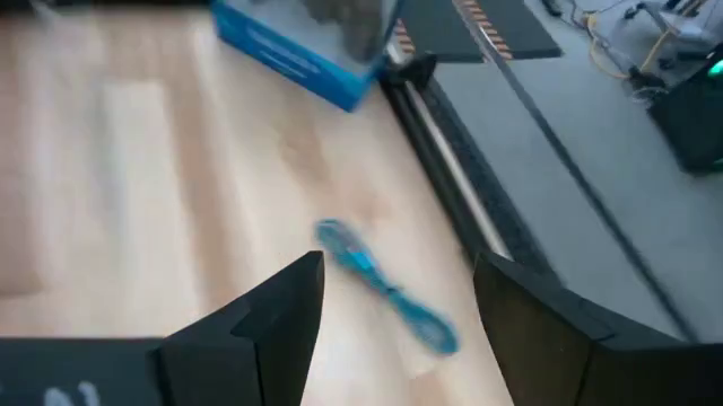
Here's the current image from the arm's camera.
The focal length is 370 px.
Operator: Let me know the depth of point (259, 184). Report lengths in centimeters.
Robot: Estimated at 31.6 cm.
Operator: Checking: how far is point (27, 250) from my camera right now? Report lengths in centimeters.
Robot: It's roughly 24.9 cm from the lens.
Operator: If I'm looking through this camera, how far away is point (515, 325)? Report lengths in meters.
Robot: Roughly 0.081 m.
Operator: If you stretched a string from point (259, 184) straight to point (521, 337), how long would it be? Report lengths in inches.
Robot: Just about 10.7 in.
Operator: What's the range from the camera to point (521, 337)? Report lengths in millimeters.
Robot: About 79 mm.
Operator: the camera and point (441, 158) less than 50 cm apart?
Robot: Yep.
